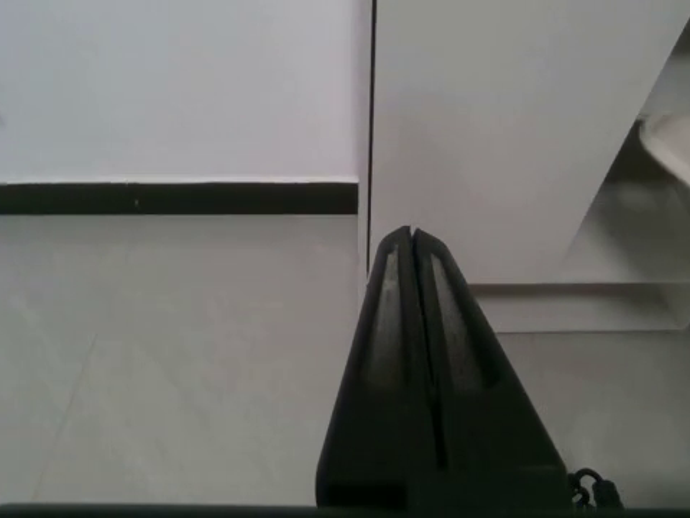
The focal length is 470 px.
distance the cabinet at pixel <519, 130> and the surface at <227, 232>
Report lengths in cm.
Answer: 60.0 centimetres
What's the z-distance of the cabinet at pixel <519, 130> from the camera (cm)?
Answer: 47.8 centimetres
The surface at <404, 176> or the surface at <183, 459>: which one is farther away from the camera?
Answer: the surface at <183, 459>
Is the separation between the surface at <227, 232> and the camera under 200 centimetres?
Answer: yes
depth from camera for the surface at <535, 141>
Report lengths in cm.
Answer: 48.9 centimetres
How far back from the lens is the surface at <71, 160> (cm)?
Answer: 85.0 centimetres
